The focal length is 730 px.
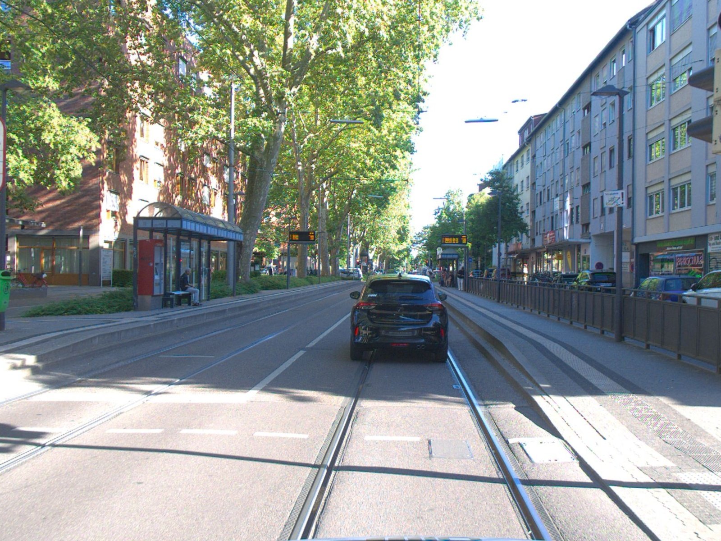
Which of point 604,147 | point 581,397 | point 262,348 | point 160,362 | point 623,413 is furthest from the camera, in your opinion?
point 604,147

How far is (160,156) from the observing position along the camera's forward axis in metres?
58.2

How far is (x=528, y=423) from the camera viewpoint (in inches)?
289

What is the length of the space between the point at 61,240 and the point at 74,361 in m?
38.9

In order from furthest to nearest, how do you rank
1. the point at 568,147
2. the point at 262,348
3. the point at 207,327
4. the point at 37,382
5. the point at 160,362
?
1. the point at 568,147
2. the point at 207,327
3. the point at 262,348
4. the point at 160,362
5. the point at 37,382

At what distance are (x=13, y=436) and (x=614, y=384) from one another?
6557mm

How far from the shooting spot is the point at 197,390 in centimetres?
922

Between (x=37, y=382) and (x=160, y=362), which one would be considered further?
(x=160, y=362)

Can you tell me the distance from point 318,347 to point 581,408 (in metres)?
7.26

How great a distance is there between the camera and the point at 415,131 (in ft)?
206

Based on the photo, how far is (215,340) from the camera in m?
15.9

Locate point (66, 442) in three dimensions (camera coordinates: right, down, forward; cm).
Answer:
(-263, 146, 662)

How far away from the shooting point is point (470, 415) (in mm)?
7855

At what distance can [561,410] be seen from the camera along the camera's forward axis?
7579 mm

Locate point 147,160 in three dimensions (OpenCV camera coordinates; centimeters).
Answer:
(-1594, -785, 5498)

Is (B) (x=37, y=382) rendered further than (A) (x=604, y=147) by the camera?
No

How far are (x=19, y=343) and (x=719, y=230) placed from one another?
2741cm

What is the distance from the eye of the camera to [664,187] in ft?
120

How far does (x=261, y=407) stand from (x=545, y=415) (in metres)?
3.09

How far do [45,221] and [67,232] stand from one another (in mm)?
1569

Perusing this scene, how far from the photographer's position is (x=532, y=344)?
39.4ft

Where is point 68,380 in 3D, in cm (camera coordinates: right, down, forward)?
(-401, 144, 1013)

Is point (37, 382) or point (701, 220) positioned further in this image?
point (701, 220)
